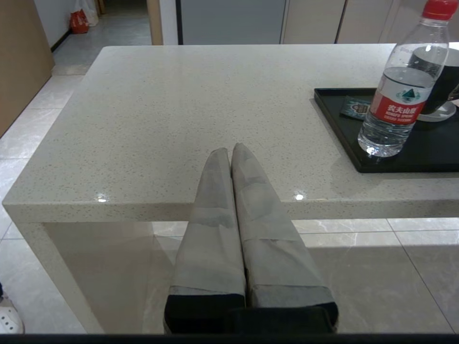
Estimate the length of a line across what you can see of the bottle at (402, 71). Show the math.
True size: about 6.6 cm
Edges: (386, 63), (432, 86)
Size in pixels = sqrt((432 - 386)^2 + (86 - 63)^2) = 51 px
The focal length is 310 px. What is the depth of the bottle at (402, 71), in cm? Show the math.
Depth = focal length * true size / size in pixels = 310 * 6.6 / 51 = 40.1 cm
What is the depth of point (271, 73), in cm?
76.0
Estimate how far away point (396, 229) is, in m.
1.52
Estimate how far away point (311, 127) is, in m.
0.57
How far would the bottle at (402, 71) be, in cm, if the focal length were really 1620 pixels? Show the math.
Depth = focal length * true size / size in pixels = 1620 * 6.6 / 51 = 209.6 cm
